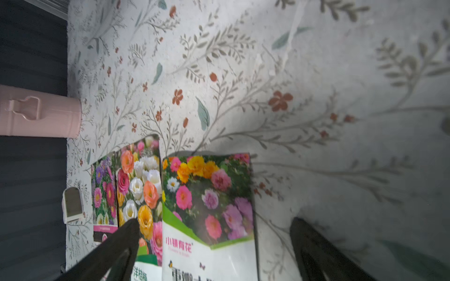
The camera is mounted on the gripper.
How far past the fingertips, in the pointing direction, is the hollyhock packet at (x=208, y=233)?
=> It's 0.8 in.
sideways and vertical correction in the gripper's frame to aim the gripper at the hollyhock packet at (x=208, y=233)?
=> Move the gripper 0.3 in left and 1.5 in down.
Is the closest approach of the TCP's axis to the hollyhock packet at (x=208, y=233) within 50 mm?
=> Yes.
